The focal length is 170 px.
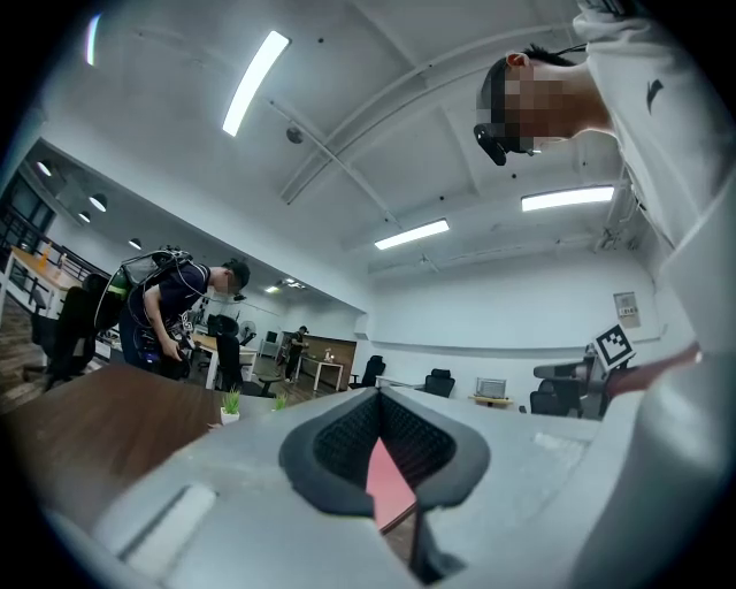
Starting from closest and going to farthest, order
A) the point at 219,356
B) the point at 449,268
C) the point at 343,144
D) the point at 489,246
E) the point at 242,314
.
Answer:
the point at 219,356 → the point at 343,144 → the point at 489,246 → the point at 449,268 → the point at 242,314

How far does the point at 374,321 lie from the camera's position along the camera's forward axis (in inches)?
158.47

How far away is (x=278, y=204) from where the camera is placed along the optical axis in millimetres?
2597

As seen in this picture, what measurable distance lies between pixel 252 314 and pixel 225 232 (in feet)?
10.53

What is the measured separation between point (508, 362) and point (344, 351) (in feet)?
12.15

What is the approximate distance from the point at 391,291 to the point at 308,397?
288.7 cm

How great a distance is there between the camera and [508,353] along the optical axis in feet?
7.20

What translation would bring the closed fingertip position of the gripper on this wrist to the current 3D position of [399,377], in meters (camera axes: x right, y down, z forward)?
(0.559, 1.552, 3.152)

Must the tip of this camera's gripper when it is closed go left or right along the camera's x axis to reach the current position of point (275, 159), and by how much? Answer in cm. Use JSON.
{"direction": "left", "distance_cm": 145.7}

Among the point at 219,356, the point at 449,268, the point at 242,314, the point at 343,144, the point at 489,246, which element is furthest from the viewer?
the point at 242,314

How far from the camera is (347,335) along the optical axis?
4570mm

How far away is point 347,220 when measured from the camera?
307.5cm

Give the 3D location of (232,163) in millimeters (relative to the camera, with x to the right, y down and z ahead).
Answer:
(-2220, -2154, 1912)

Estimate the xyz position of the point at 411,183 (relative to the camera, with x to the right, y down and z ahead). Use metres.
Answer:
(0.561, -1.613, 2.147)

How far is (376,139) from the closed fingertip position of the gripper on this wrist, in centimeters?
237.7

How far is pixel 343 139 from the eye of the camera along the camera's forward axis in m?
1.70

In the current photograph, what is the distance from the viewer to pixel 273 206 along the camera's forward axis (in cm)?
252.5

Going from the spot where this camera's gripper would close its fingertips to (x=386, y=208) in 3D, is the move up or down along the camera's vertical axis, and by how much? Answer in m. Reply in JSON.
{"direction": "up", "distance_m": 1.273}

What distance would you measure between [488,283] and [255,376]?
16.747ft

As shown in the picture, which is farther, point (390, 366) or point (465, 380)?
point (390, 366)

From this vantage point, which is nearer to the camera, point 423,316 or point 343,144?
point 343,144

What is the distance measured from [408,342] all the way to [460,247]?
6.599ft

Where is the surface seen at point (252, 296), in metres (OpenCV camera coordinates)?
(-3.898, -0.054, 5.036)

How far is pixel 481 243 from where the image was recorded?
2.57m

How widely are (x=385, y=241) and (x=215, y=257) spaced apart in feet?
14.94

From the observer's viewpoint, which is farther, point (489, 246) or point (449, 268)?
point (449, 268)

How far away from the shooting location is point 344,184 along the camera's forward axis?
235.4cm
